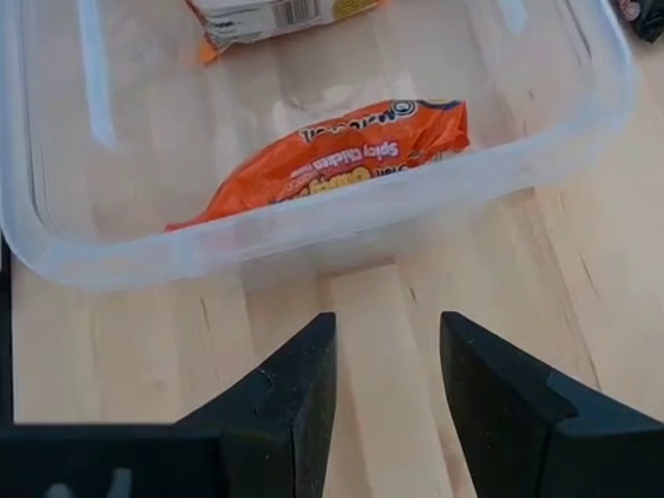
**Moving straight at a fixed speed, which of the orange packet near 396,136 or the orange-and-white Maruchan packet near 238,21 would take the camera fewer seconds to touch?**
the orange packet

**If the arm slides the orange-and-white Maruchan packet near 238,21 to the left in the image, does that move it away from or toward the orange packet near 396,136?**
away from

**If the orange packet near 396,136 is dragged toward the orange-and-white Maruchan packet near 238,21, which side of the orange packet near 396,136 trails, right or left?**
right

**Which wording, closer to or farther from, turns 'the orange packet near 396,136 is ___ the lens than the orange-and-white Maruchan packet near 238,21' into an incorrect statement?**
farther from

